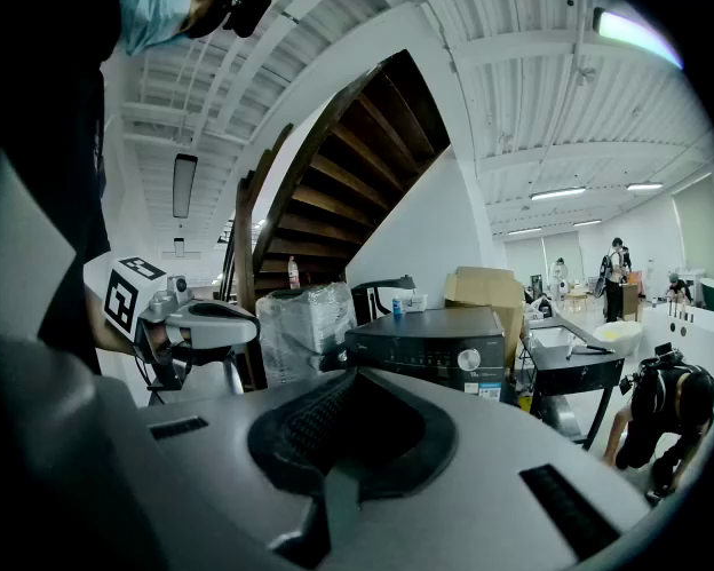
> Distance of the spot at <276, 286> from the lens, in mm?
1858
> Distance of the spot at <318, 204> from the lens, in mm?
1393
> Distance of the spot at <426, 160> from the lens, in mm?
1642
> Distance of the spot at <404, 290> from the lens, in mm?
1556
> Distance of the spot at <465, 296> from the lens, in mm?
1100
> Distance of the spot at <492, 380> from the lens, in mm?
388
